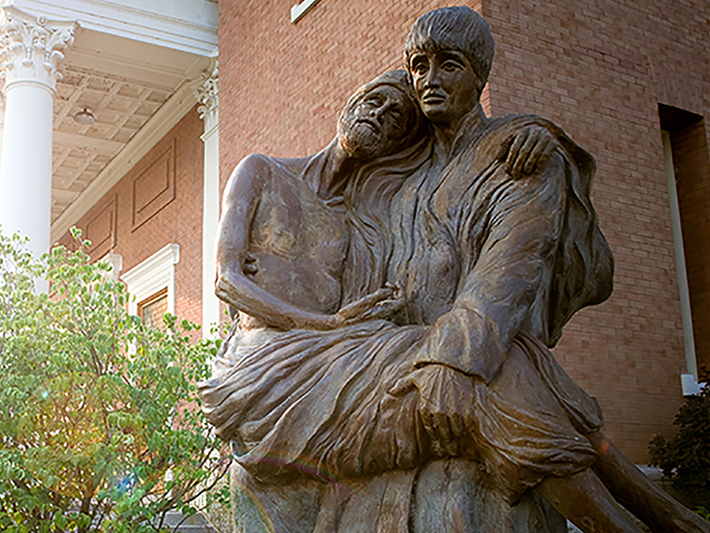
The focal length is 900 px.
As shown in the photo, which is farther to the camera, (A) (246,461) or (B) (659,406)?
(B) (659,406)

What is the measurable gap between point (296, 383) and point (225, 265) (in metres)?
0.49

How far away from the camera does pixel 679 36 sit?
35.9 ft

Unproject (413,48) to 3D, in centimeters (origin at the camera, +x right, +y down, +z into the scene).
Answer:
(18, -65, 271)

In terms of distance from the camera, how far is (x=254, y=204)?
111 inches

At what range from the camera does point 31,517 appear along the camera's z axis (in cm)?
626

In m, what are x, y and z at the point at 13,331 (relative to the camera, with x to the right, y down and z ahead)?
(-2.58, 0.49, 6.84)

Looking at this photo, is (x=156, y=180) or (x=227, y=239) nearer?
(x=227, y=239)

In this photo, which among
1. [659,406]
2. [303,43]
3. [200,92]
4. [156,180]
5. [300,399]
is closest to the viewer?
[300,399]

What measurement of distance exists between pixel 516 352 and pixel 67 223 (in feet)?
85.2

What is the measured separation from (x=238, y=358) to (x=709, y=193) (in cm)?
941

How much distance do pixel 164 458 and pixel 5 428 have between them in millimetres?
1097

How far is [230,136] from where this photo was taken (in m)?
14.1

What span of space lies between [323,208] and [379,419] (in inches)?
33.3

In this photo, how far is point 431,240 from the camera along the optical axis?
2728 mm

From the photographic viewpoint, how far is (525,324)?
2.53 meters

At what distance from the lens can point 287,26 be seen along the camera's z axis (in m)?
12.9

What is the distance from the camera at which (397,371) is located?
7.62 feet

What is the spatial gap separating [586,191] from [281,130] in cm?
1012

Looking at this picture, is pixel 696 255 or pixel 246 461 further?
pixel 696 255

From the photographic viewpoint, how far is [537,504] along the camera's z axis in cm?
232

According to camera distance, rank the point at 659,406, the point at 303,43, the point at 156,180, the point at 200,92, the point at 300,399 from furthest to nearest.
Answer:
the point at 156,180, the point at 200,92, the point at 303,43, the point at 659,406, the point at 300,399

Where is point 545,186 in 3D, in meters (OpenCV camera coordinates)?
(0.55, -0.23, 2.59)
